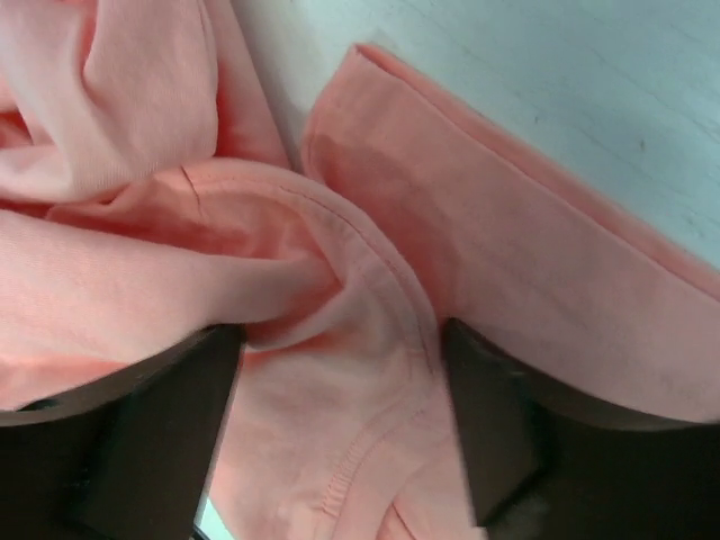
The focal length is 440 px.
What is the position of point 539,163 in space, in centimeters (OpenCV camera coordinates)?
(4.7, -3.0, 11.5)

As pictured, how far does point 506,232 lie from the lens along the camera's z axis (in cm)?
12.7

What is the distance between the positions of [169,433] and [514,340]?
0.334 ft

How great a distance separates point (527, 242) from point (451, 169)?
0.098 feet

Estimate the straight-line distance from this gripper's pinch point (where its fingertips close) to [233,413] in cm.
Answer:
5.0

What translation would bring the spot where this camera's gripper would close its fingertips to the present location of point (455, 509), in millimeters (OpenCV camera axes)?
(39, 63, 1)

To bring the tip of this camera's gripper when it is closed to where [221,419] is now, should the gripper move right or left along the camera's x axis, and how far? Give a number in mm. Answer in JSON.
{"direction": "left", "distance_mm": 34}

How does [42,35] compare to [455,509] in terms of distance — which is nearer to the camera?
[42,35]

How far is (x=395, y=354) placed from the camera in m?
0.134

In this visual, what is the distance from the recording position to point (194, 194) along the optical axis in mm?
131

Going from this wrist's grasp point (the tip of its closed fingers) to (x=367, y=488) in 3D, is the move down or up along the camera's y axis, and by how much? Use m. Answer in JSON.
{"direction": "down", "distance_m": 0.057}

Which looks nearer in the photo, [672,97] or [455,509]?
[672,97]

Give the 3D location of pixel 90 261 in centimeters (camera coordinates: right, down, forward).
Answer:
(-7.5, -0.4, 12.1)

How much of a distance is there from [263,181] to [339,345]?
54 millimetres

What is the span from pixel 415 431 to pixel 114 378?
9.2 centimetres

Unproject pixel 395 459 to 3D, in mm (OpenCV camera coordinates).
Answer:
(12, 62, 148)

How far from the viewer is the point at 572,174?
0.368 feet

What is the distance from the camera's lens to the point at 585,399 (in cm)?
8.0

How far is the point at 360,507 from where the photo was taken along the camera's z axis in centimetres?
15.5

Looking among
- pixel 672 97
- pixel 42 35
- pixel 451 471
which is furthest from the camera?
pixel 451 471

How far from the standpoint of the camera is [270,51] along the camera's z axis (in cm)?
14.2

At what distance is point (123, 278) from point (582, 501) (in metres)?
0.118

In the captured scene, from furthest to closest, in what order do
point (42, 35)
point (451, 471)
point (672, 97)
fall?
point (451, 471)
point (42, 35)
point (672, 97)

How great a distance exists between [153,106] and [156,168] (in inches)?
0.65

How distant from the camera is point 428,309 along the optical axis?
13.0 cm

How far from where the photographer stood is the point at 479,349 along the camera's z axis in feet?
0.364

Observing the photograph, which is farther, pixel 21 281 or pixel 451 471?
pixel 451 471
